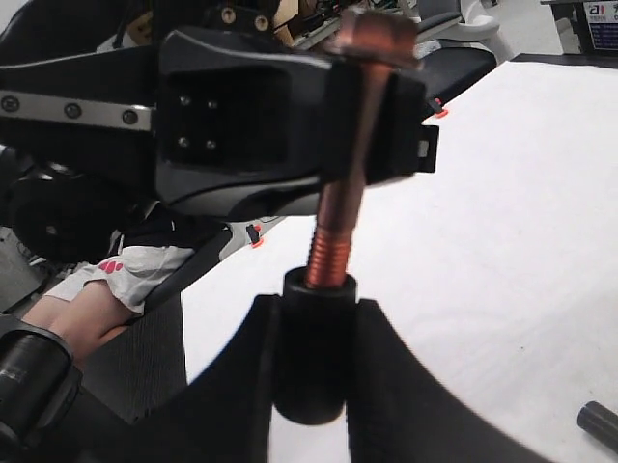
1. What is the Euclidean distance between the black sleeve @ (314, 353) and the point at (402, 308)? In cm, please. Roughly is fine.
33 cm
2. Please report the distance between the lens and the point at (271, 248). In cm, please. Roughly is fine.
64 cm
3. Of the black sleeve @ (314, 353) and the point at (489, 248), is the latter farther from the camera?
yes
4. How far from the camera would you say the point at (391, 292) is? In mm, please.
447 mm
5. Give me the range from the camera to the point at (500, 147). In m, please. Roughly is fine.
0.54 m
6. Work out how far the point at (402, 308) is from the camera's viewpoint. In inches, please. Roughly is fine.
17 in
